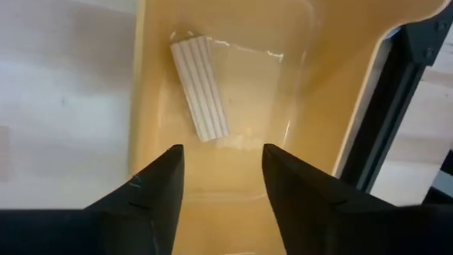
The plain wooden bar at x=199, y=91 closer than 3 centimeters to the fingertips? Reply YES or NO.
NO

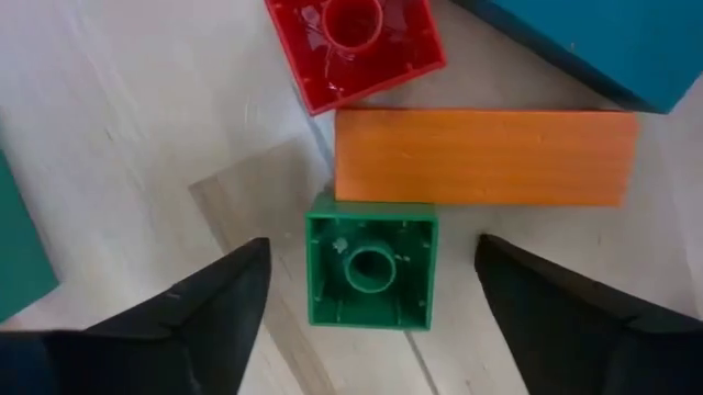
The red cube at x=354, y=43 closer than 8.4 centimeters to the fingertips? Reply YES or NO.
YES

